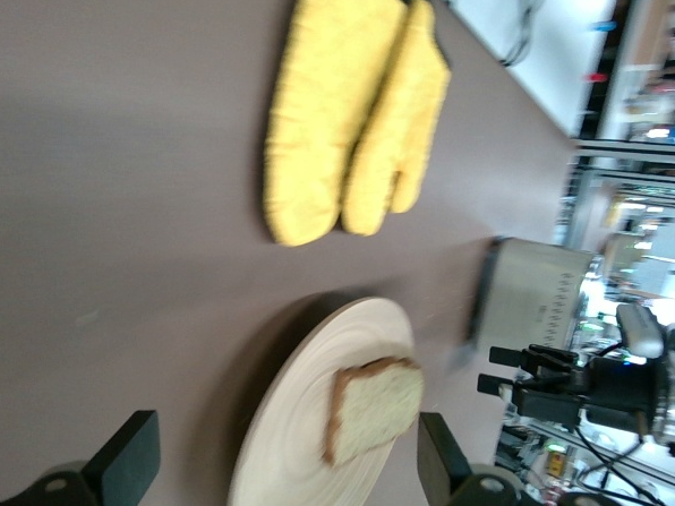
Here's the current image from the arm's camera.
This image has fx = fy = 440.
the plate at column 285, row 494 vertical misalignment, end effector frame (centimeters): down 18.7
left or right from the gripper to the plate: left
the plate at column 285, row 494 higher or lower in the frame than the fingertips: lower
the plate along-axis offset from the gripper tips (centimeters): 26.4
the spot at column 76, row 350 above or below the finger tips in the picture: above
